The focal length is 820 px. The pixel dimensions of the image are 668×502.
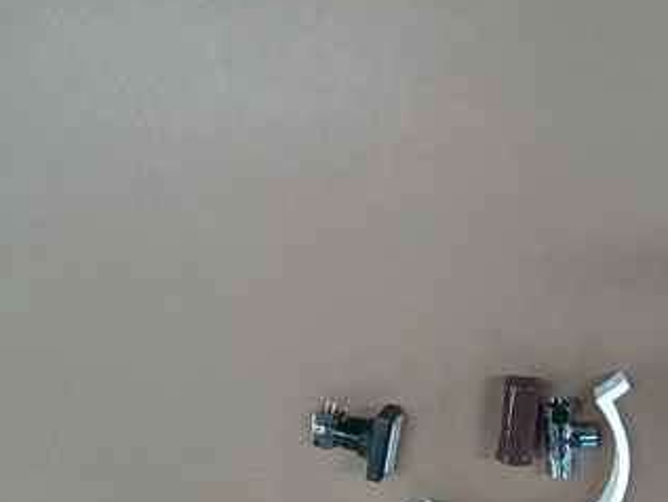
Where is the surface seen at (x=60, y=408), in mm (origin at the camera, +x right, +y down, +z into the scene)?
(-208, 121, 652)

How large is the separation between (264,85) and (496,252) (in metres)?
0.203

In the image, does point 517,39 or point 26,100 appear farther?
point 26,100

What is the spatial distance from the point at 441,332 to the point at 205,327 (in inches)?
6.93

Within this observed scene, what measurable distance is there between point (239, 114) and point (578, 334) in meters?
0.291

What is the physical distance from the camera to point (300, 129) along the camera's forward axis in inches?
23.38

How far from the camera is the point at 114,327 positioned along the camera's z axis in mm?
636

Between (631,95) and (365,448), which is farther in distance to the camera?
(365,448)

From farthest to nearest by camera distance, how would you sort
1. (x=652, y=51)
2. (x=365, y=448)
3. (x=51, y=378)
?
(x=51, y=378) > (x=365, y=448) > (x=652, y=51)

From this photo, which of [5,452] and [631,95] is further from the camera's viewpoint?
[5,452]

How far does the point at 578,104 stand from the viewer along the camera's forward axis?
1.838 feet

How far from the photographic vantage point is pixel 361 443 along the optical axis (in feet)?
1.947

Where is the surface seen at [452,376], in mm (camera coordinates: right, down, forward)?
(88, 93, 600)

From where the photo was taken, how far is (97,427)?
64.9cm

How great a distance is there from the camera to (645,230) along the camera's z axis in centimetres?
56.4

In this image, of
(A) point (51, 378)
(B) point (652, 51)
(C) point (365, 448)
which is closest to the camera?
(B) point (652, 51)

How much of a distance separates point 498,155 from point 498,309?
0.365 feet

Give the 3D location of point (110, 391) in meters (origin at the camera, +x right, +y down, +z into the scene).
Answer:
(-0.168, 0.107, 0.644)

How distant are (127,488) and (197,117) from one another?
11.46 inches

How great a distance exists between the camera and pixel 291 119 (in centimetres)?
59.4

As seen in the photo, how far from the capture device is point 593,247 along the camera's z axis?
0.571 meters

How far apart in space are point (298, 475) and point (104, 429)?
0.153m

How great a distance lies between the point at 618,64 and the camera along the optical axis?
21.74 inches
